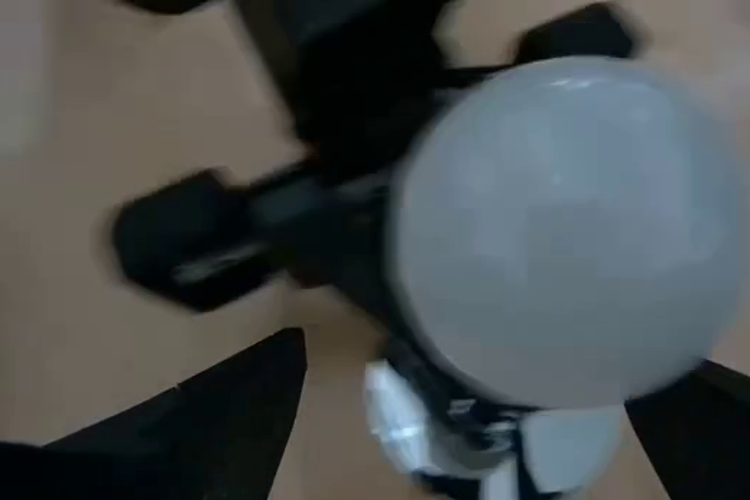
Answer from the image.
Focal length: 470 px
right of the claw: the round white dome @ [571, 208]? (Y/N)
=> Y
